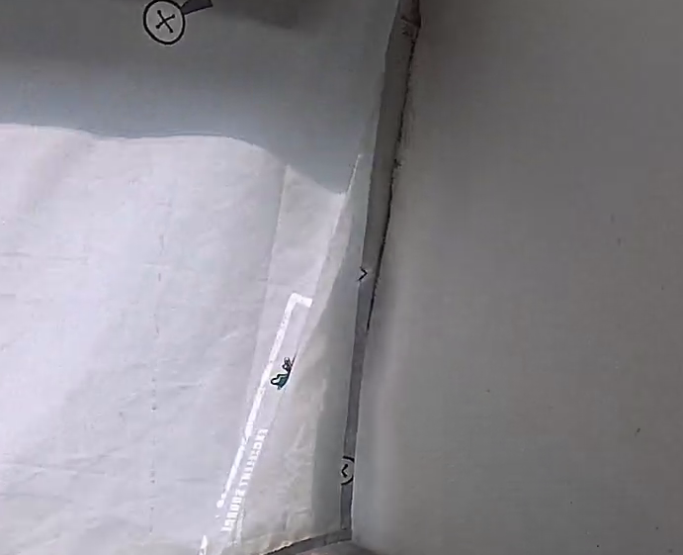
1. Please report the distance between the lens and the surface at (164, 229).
17.1 in, roughly.
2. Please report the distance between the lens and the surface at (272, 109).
18.6 in, roughly.
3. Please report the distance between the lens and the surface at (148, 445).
18.4 in, roughly.
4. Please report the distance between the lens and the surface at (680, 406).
19.3 in, roughly.
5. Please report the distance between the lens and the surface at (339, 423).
23.9 in, roughly.
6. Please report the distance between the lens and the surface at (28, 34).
13.1 in, roughly.
